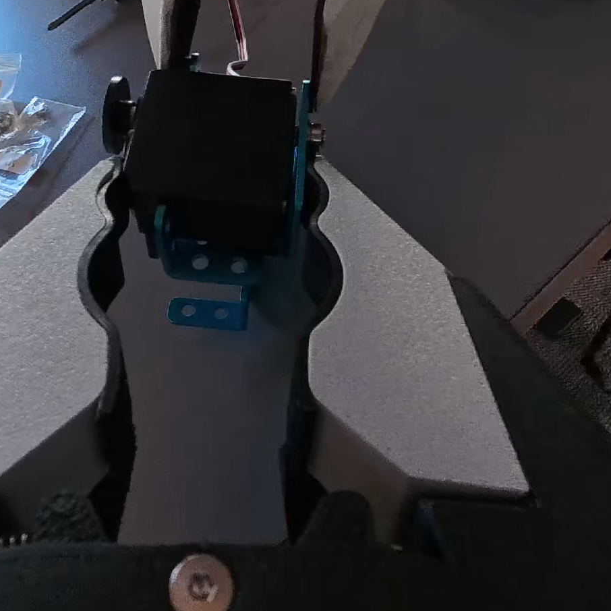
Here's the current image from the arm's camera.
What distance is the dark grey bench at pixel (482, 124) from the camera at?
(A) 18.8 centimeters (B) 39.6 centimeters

A

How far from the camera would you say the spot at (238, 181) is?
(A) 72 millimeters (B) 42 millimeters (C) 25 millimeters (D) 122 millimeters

D

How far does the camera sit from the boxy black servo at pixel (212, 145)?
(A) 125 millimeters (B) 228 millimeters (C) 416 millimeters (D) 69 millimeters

A

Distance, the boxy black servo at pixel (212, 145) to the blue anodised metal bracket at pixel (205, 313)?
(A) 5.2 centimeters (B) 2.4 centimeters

A

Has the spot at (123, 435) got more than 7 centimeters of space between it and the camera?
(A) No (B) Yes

B

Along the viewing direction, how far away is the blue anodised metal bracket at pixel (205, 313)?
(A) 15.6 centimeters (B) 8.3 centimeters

A

